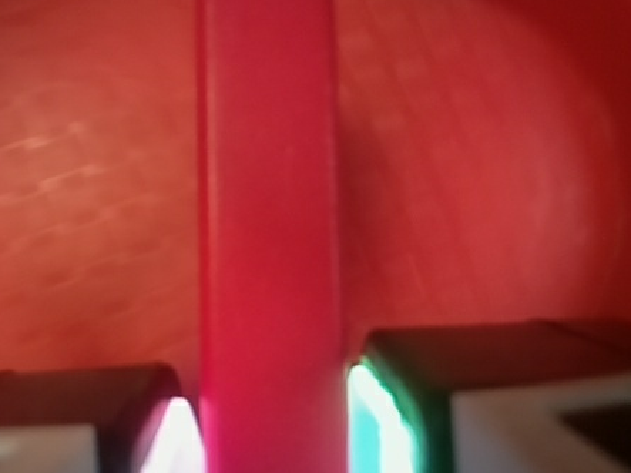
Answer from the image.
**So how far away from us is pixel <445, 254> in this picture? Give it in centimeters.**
Approximately 9.6 cm

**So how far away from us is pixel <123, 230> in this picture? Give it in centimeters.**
Approximately 8.6 cm

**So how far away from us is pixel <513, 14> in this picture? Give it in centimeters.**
Approximately 10.0 cm

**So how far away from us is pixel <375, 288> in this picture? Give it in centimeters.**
Approximately 9.4 cm

